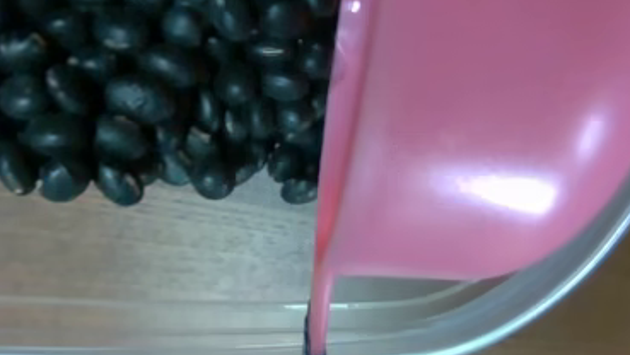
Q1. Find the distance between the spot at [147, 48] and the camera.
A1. The spot at [147, 48] sits about 99 mm away.

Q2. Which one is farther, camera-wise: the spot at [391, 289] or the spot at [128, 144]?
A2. That's the spot at [391, 289].

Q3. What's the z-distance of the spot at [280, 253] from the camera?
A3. 179 mm from the camera.

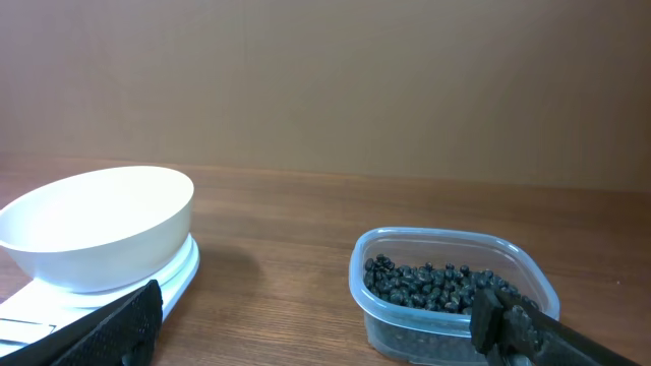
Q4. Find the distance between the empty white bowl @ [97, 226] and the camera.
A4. The empty white bowl @ [97, 226] sits about 375 mm away.

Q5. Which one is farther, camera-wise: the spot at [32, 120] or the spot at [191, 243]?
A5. That's the spot at [32, 120].

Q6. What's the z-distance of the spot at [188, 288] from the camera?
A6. 357 mm from the camera.

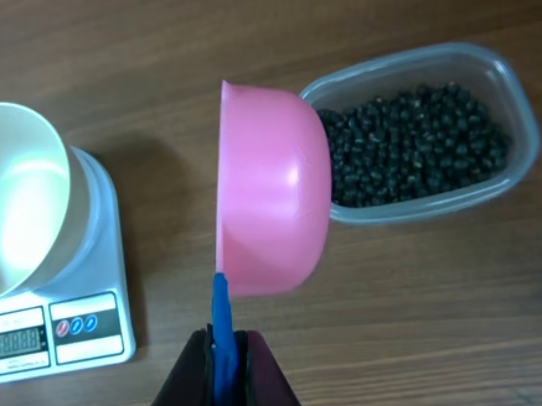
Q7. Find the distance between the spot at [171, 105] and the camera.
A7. The spot at [171, 105] sits about 406 mm away.

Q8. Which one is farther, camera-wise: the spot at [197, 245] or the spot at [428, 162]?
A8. That's the spot at [197, 245].

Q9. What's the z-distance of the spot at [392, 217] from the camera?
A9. 285 mm from the camera.

